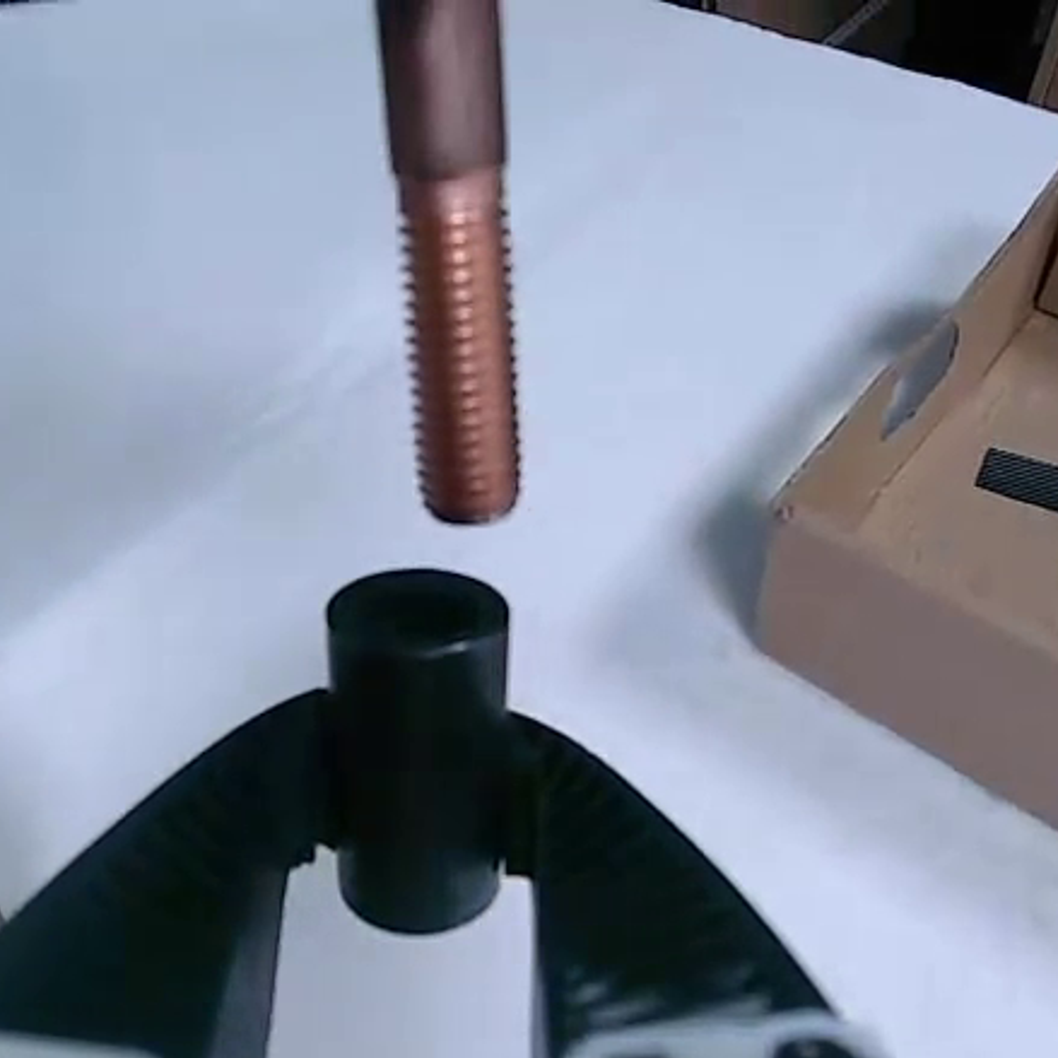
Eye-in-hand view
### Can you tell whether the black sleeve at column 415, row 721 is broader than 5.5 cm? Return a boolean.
False

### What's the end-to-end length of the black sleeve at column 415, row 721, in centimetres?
It measures roughly 4.7 cm.

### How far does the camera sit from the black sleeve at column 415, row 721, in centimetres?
12.7 cm or so.

